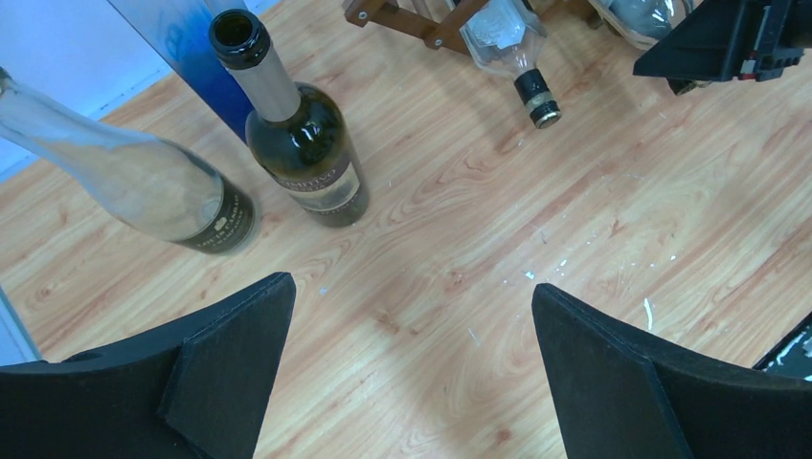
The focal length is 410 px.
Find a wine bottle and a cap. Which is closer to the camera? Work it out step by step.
Wine bottle: at (300, 143), depth: about 28.6 cm
Cap: at (531, 85), depth: about 41.8 cm
Comparison: 28.6 < 41.8
Closer to the camera: wine bottle
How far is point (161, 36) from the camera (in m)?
0.283
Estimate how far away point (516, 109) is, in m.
0.509
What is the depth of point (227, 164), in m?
0.498
